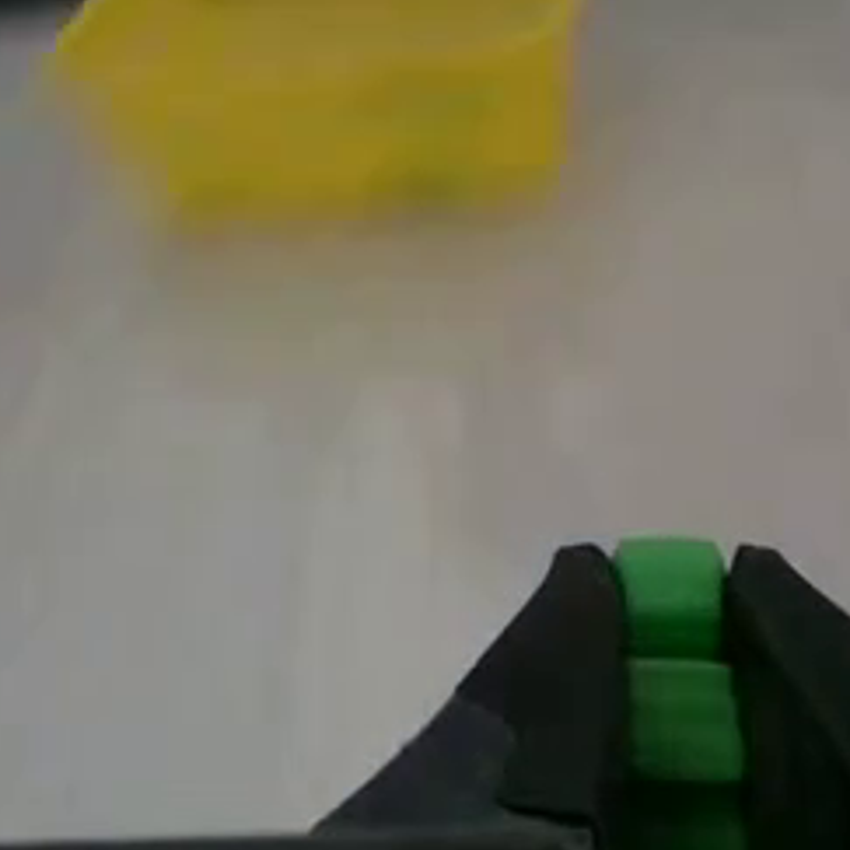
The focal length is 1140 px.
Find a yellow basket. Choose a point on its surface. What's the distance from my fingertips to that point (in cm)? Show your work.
Where the fingertips would meet: at (675, 612), depth ≈ 11.0 cm
Yellow basket: at (316, 57), depth ≈ 30.9 cm
Forward = object depth − fingertip depth = 30.9 − 11.0 = 19.9 cm
Right of the fingertips ≈ -7.9 cm
Down from the fingertips ≈ -11.6 cm
Total distance = √(forward² + right² + down²) = √(19.9² + (-7.9)² + (-11.6)²) = 24.4 cm
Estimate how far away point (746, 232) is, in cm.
31.7
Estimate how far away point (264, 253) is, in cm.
33.5
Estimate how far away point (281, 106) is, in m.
0.315
